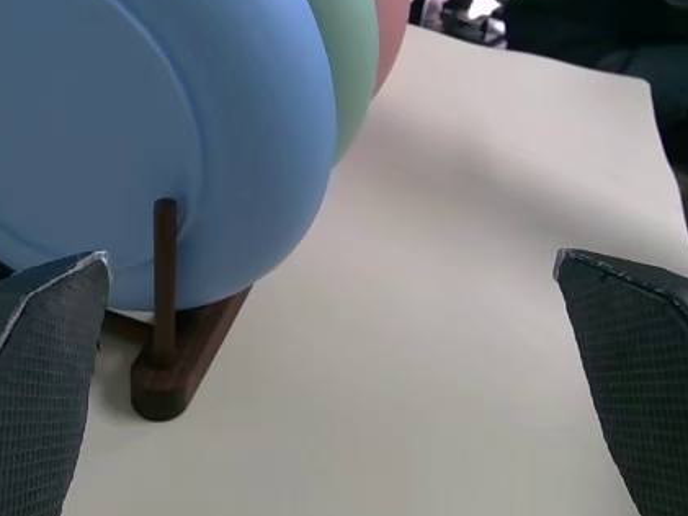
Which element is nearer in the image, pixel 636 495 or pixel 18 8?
pixel 636 495

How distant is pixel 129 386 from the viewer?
0.828 feet

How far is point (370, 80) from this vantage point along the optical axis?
26.5 centimetres

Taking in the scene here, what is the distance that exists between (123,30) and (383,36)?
158 millimetres

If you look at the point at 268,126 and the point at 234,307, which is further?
the point at 234,307

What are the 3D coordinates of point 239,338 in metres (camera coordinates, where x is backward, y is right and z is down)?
(-0.284, -0.046, 0.035)

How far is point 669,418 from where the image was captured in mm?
79

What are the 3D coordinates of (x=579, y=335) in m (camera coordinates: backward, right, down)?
(-0.101, 0.035, 0.011)

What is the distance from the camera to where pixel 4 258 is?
26.0cm

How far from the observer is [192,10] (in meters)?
0.172

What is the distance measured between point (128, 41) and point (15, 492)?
146mm

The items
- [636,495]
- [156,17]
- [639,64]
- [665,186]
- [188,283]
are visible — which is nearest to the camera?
[636,495]

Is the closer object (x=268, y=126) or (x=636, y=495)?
(x=636, y=495)

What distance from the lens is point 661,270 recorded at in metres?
0.086

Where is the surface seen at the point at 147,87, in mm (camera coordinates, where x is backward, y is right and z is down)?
(-187, -59, -51)

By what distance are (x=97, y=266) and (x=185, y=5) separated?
10.5 cm

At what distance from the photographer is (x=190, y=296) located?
24.3 cm

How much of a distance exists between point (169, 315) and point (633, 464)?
180 mm

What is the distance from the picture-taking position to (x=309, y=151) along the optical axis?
207 mm

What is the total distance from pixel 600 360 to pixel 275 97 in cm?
12.6

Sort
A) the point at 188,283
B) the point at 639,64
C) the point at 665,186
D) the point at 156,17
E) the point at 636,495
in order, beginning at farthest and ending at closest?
1. the point at 639,64
2. the point at 665,186
3. the point at 188,283
4. the point at 156,17
5. the point at 636,495

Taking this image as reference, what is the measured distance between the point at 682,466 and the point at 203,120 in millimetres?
153

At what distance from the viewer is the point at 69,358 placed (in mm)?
83
